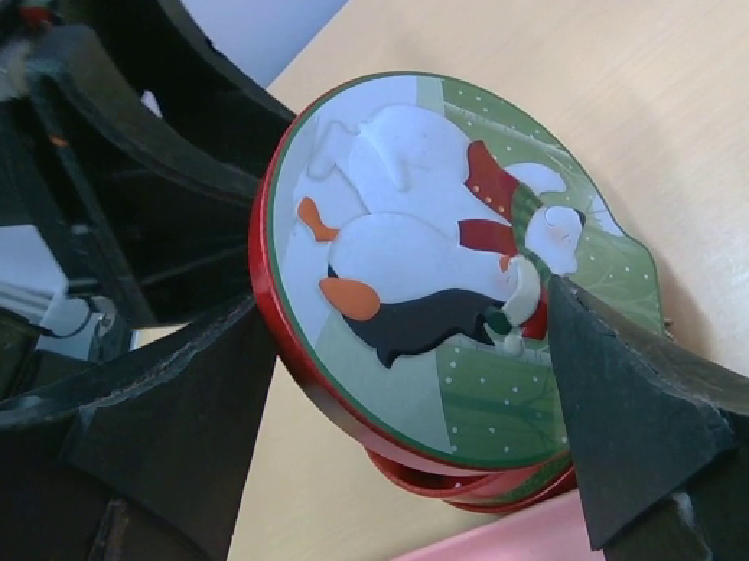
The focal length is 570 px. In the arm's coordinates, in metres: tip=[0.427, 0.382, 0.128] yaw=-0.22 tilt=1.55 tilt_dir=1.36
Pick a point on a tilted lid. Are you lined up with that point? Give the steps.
Tilted lid: pixel (430, 230)
Where the gripper would land, going straight down: (412, 292)
Error right in the image ≈ 0.013 m
Error up in the image ≈ 0.009 m
Image right, in the arm's axes = (cos(yaw), sin(yaw)) = (cos(-0.22), sin(-0.22)) = (0.976, -0.218)
Image up, in the arm's axes = (-sin(yaw), cos(yaw)) = (0.218, 0.976)
Move = error right · image right + error up · image up = 0.013 · (0.976, -0.218) + 0.009 · (0.218, 0.976) = (0.015, 0.006) m
Target = tip + move = (0.427, 0.382) + (0.015, 0.006) = (0.442, 0.388) m
Distance to move = √(0.015² + 0.006²) = 0.016 m
Lined up (within 0.02 m)? 0.016 < 0.02, so yes
